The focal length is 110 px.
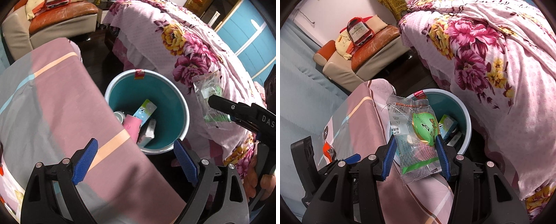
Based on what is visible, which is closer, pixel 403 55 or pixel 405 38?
pixel 405 38

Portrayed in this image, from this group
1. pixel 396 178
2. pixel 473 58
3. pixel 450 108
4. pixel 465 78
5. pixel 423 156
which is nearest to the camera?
pixel 423 156

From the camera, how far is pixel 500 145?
172 mm

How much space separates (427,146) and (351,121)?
31.9 cm

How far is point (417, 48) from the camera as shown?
0.453 m

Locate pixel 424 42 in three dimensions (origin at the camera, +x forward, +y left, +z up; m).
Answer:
(0.333, -0.028, 0.253)

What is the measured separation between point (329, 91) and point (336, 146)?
810 mm

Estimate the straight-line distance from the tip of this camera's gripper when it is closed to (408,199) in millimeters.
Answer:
160

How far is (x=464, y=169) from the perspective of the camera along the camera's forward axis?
0.202ft

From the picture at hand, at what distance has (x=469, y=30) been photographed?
0.532ft

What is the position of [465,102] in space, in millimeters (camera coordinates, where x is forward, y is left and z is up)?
(304, -151, 28)

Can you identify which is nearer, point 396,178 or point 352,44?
point 396,178

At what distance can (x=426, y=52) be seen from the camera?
37.6 centimetres

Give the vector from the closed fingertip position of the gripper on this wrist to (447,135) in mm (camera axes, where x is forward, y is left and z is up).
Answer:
(229, -108, -48)

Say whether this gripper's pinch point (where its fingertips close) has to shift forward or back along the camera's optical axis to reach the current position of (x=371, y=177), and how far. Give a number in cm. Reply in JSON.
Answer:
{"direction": "back", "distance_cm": 7.5}

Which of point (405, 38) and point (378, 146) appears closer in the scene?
point (378, 146)

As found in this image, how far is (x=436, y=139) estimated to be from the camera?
0.384 feet

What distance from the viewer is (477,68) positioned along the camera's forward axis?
0.575ft

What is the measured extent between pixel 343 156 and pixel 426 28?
525 mm

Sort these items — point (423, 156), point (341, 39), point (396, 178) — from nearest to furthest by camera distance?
point (423, 156), point (396, 178), point (341, 39)

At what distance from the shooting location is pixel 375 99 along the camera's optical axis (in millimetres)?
384

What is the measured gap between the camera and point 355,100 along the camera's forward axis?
36.9 cm

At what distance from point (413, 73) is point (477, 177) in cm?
109.7

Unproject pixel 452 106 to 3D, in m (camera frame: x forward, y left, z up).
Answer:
(0.300, -0.106, 0.015)

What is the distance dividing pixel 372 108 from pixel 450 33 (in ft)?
1.027

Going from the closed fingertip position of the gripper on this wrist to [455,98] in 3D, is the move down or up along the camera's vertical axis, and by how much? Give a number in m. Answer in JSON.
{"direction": "up", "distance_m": 0.069}

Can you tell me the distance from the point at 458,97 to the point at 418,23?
32.2 cm
